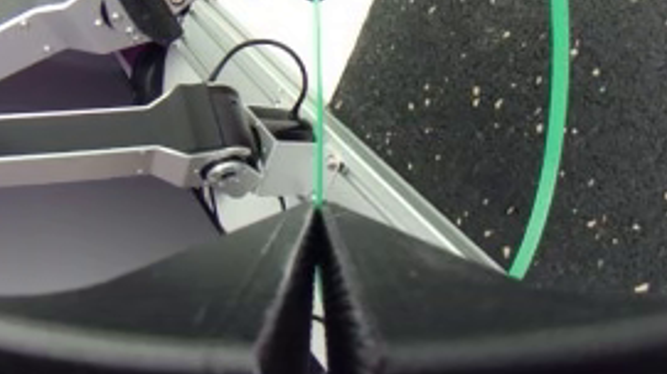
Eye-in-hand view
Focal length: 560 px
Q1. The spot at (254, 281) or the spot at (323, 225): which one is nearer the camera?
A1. Looks like the spot at (254, 281).

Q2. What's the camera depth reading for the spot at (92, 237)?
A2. It's roughly 97.2 cm from the lens.

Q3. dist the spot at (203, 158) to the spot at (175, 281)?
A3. About 35.2 cm.

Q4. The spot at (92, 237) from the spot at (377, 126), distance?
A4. Just about 70.0 cm.

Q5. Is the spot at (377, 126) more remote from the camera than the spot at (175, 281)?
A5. yes

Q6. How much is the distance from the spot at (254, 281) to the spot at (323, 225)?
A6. About 3.6 cm apart.

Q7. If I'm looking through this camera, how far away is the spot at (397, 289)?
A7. The depth is 6.5 cm.

